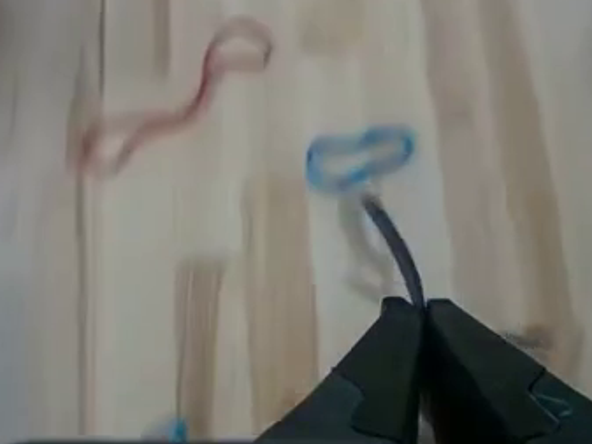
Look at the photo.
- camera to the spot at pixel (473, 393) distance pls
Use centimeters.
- approx. 6.9 cm
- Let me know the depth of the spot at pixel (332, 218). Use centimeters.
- approx. 37.4 cm
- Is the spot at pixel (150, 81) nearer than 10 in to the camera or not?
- no
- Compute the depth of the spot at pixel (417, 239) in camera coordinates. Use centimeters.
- approx. 36.9 cm
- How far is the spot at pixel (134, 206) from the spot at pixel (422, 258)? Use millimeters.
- approx. 188 mm
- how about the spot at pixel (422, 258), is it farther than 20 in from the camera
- no
